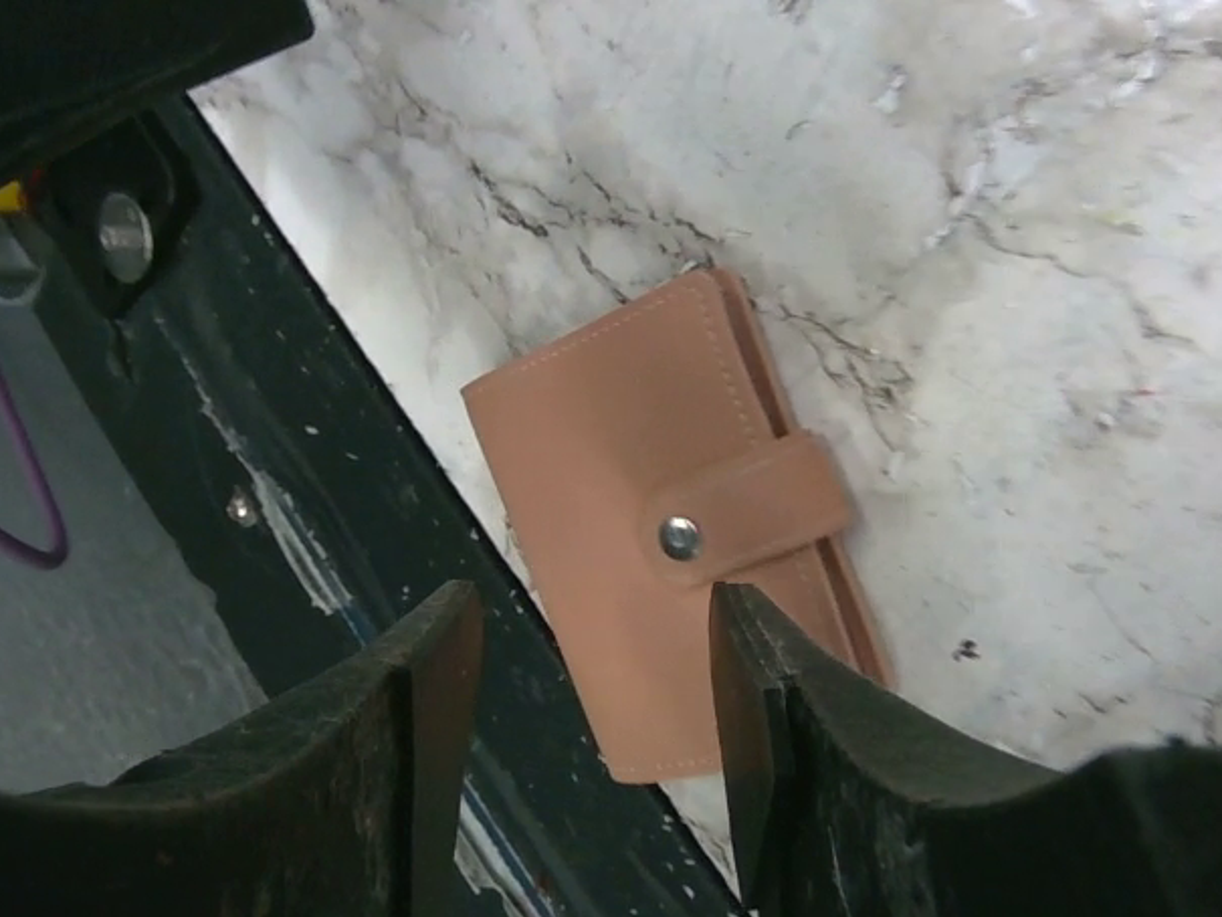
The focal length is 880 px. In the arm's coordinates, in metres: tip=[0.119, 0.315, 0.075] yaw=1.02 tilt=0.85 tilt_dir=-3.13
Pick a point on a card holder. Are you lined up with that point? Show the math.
Card holder: at (675, 493)
Going straight down, the gripper lands at: (705, 546)
Error right in the picture ≈ -0.008 m
Error up in the picture ≈ 0.011 m
Picture right, in the arm's axes = (cos(yaw), sin(yaw)) = (cos(1.02), sin(1.02)) = (0.523, 0.852)
Picture up, in the arm's axes = (-sin(yaw), cos(yaw)) = (-0.852, 0.523)
Move = error right × picture right + error up × picture up = -0.008 × (0.523, 0.852) + 0.011 × (-0.852, 0.523) = (-0.014, -0.001) m
New position = tip + move = (0.119, 0.315) + (-0.014, -0.001) = (0.105, 0.314) m
Length of the move = √((-0.014)² + (-0.001)²) = 0.014 m
Lined up (within 0.02 m)? 0.014 < 0.02, so yes
